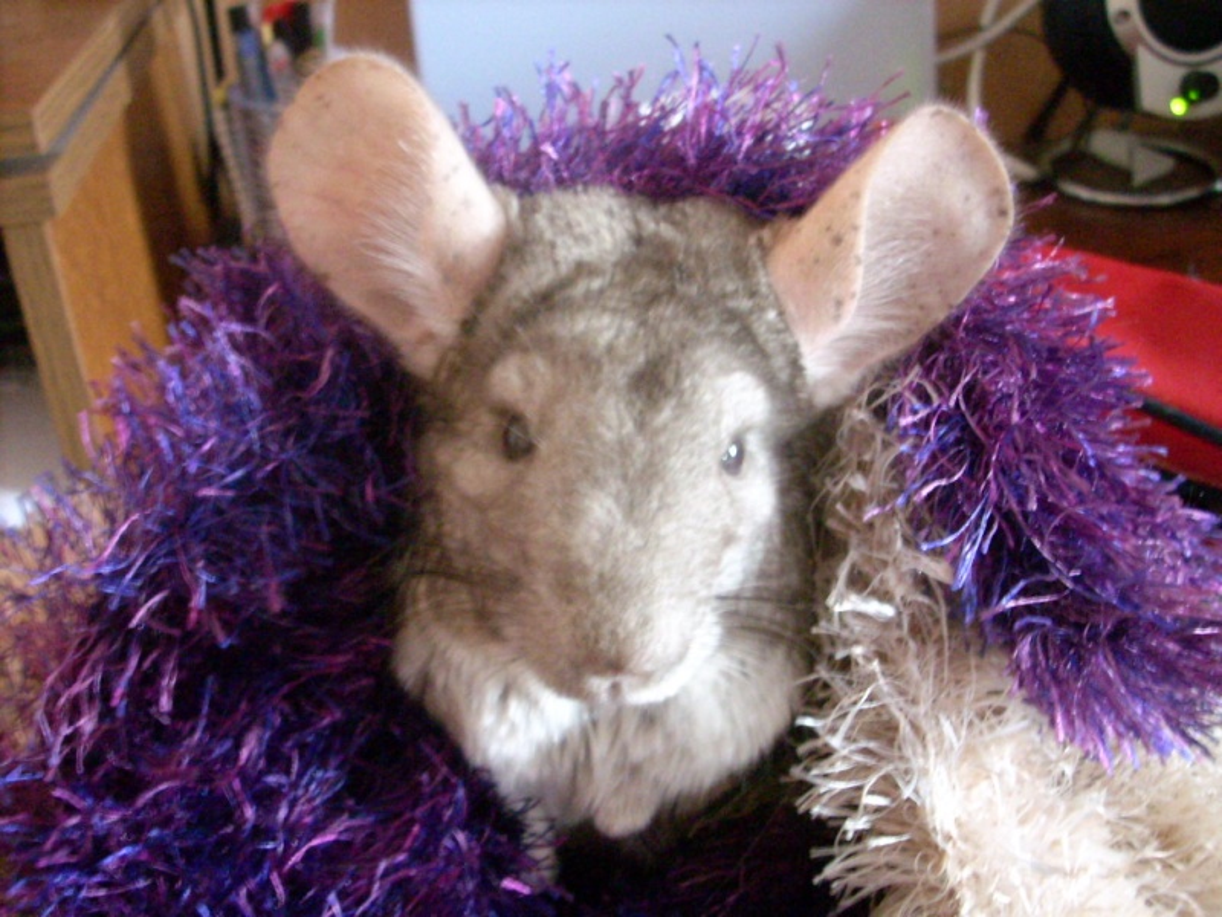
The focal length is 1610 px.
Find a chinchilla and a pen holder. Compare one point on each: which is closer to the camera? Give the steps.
Chinchilla: at (616, 428), depth ≈ 34.2 cm
Pen holder: at (249, 161), depth ≈ 61.9 cm
Compare the depths: 34.2 < 61.9
Closer to the camera: chinchilla
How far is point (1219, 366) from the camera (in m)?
0.46
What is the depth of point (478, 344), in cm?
37.3
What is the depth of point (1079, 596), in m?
0.35
